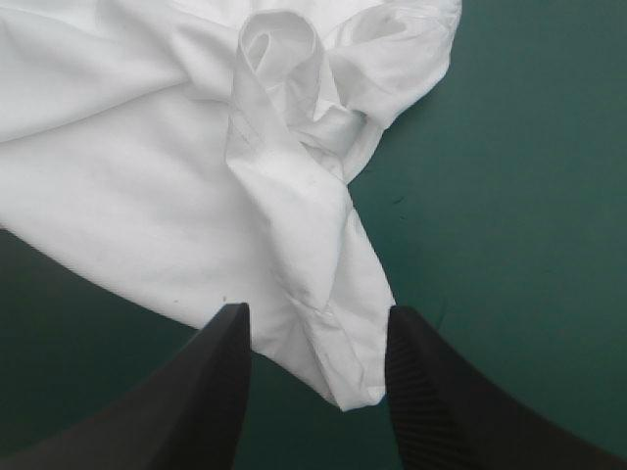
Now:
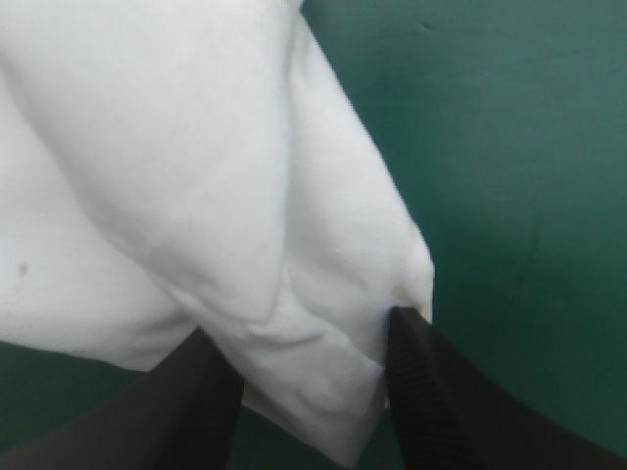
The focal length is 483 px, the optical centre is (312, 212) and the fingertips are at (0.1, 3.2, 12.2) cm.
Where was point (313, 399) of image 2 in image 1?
[331, 360]
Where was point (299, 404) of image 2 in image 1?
[325, 360]
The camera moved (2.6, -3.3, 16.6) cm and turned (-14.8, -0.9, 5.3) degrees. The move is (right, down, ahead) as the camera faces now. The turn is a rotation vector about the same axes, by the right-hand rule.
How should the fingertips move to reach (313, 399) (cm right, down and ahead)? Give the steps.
Match in image 1: (331, 360)
Lens distortion: small
With the camera's turn undone = (331, 360) rotated by (14.8, 0.9, -5.3) degrees = (345, 229)
Disparity in y = 229 - 399 = -170 px
Pixels from centre = 229 - 212 = 17 px
Depth = (focal length * move down - pixels from centre * move ahead) / disparity = (483 * (-3.3) - 17 * 16.6) / (-170) = (-1593.9 - 282.2) / (-170) = -1876.1 / (-170) = 11.0 cm
Right of the camera = (x - centre x) * depth / focal length = (313 - 312) * 11.0 / 483 = 0.0 cm
Down from the camera = (y - centre y) * depth / focal length = (399 - 212) * 11.0 / 483 = 4.3 cm
Offset = (right, down, depth) - fingertips = (0.0, 4.3, 11.0) - (0.1, 3.2, 12.2) = (-0.1, 1.1, -1.2) cm
Between the fingers? yes
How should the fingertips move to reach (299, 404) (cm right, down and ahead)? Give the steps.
Match in image 1: (325, 360)
Lens distortion: small
With the camera's turn undone = (325, 360) rotated by (14.8, 0.9, -5.3) degrees = (339, 229)
Disparity in y = 229 - 404 = -175 px
Pixels from centre = 229 - 212 = 17 px
Depth = (focal length * move down - pixels from centre * move ahead) / disparity = (483 * (-3.3) - 17 * 16.6) / (-175) = (-1593.9 - 282.2) / (-175) = -1876.1 / (-175) = 10.7 cm
Right of the camera = (x - centre x) * depth / focal length = (299 - 312) * 10.7 / 483 = -0.3 cm
Down from the camera = (y - centre y) * depth / focal length = (404 - 212) * 10.7 / 483 = 4.3 cm
Offset = (right, down, depth) - fingertips = (-0.3, 4.3, 10.7) - (0.1, 3.2, 12.2) = (-0.4, 1.1, -1.5) cm
Between the fingers? yes
